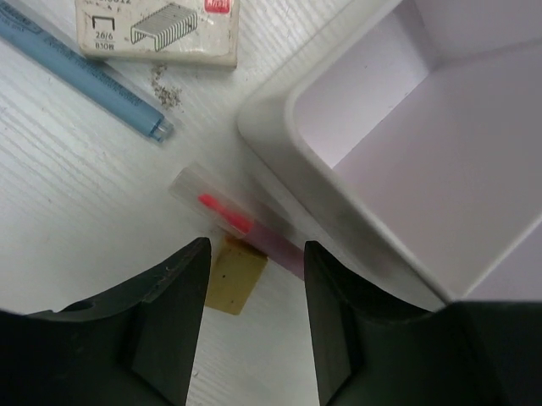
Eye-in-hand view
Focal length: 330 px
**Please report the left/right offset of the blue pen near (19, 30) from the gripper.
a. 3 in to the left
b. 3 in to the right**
a

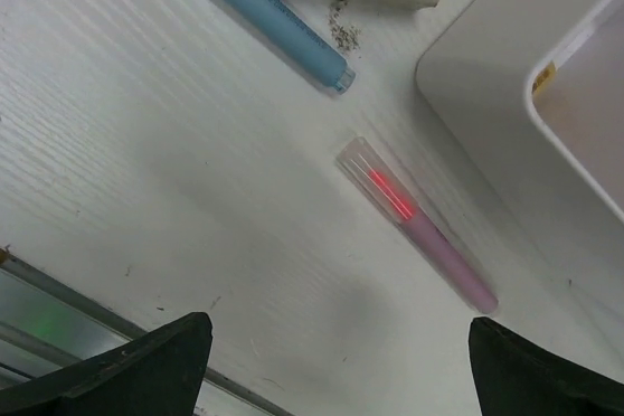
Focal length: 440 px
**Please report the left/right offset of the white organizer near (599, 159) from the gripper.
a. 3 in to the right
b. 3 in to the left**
a

